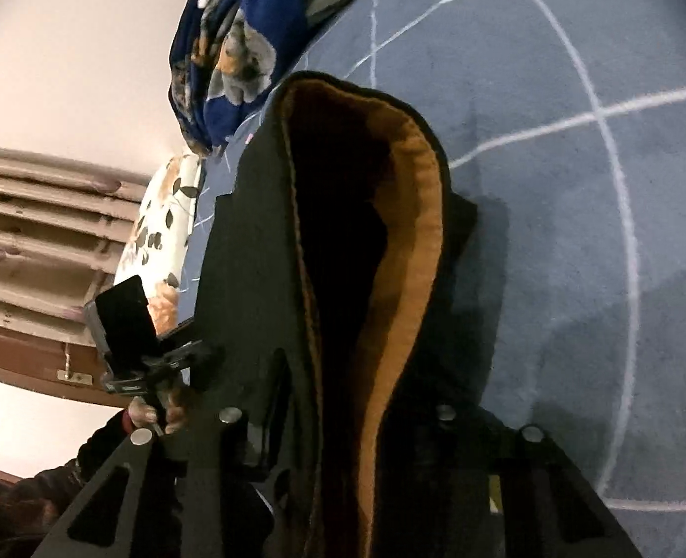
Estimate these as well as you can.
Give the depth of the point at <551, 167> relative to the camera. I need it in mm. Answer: Around 83 millimetres.
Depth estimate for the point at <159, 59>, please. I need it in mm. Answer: 477 millimetres, roughly.
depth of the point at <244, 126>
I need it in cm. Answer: Its depth is about 43.4 centimetres.
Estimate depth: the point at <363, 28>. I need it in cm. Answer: Its depth is about 20.2 centimetres.
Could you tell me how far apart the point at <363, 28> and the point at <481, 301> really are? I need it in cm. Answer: ~25.2 centimetres
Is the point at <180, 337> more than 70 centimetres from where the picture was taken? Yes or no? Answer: no
